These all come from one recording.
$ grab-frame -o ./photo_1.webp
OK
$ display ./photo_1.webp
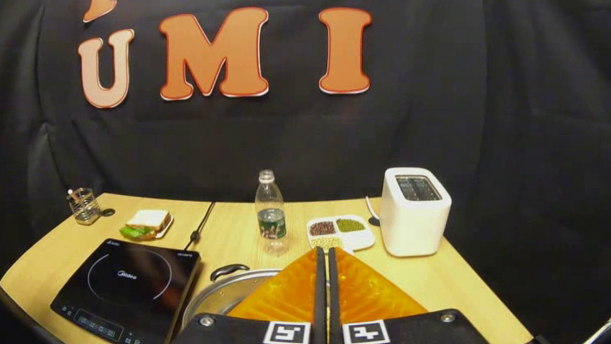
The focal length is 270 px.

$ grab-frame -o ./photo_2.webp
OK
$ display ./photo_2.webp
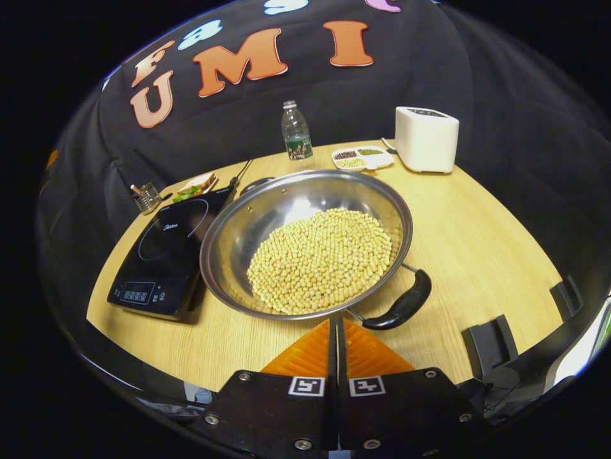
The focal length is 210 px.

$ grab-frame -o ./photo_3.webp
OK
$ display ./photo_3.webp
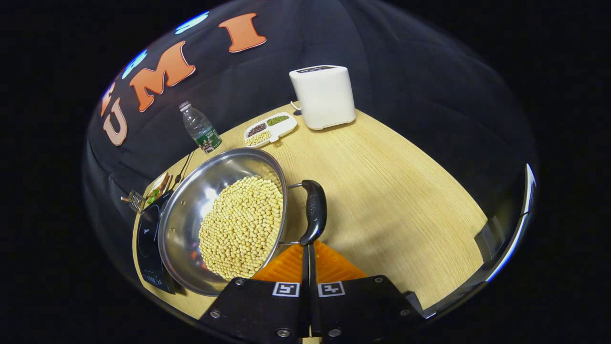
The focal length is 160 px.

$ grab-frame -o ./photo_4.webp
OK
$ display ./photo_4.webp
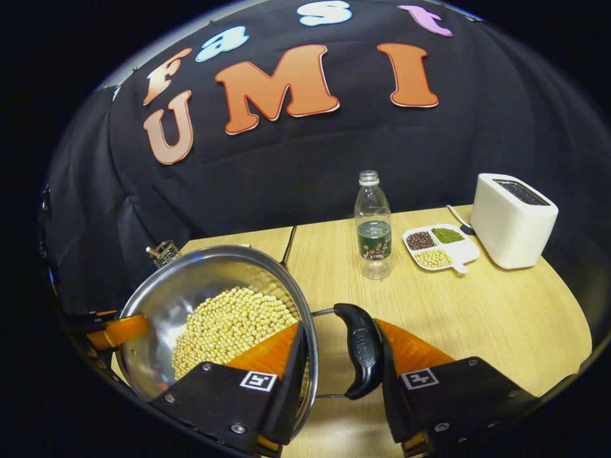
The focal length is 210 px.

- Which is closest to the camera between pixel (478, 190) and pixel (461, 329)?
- Pixel (461, 329)
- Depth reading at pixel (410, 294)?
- 312 millimeters
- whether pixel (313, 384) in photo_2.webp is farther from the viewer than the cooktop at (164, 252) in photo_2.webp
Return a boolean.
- False
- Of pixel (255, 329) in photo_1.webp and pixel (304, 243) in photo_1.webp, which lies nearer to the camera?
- Pixel (255, 329) in photo_1.webp
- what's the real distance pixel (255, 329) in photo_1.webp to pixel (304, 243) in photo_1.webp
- 565 millimeters
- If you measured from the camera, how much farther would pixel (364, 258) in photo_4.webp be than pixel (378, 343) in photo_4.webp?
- 264 millimeters
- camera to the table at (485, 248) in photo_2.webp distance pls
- 209 millimeters
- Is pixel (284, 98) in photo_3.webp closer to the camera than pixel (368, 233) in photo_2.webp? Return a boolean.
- False
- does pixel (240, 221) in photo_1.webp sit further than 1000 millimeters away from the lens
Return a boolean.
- False
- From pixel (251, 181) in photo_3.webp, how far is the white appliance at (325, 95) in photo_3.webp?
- 241 millimeters
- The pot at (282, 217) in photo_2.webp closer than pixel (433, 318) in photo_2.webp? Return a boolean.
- False
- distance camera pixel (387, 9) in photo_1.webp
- 676 millimeters
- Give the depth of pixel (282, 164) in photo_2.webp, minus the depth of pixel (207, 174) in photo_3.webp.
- 349 millimeters
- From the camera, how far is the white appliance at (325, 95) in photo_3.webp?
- 269 millimeters
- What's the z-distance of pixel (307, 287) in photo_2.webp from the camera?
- 221 millimeters
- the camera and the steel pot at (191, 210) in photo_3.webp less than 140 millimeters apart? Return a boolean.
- False
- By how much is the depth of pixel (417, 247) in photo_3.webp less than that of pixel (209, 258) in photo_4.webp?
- 80 millimeters
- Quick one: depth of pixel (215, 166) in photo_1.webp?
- 845 millimeters
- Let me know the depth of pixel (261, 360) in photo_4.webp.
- 82 millimeters
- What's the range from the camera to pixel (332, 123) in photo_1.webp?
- 821 millimeters
